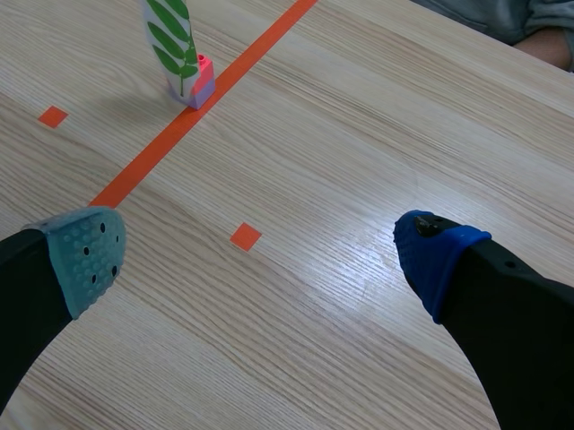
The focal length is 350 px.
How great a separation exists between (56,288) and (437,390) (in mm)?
274

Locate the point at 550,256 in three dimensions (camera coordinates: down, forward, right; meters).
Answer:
(0.041, 0.327, 0.244)

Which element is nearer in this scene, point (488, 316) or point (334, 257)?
point (488, 316)

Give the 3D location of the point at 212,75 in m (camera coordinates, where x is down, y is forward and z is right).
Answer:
(-0.137, 0.347, -0.080)

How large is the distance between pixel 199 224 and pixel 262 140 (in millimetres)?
106

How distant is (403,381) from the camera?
0.27 metres

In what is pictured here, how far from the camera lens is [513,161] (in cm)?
37.1

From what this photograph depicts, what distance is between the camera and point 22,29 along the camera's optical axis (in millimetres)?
369

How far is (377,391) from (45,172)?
1.081 ft

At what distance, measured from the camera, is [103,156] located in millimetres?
317

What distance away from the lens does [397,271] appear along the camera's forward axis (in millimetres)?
304

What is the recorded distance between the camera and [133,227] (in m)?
0.29

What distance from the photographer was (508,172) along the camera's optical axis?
365 millimetres

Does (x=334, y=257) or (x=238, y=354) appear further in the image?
(x=334, y=257)

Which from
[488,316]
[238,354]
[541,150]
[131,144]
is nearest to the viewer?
[488,316]

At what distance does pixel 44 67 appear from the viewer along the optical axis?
35.1 cm

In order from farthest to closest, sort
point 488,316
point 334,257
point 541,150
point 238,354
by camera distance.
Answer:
point 541,150 > point 334,257 > point 238,354 > point 488,316

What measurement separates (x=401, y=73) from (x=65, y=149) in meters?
0.36

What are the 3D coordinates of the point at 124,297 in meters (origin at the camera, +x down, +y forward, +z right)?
(0.065, 0.268, -0.129)

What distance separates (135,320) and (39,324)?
19.8 cm

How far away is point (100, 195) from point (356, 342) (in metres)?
0.25

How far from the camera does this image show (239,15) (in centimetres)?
41.8

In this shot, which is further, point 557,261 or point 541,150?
point 541,150
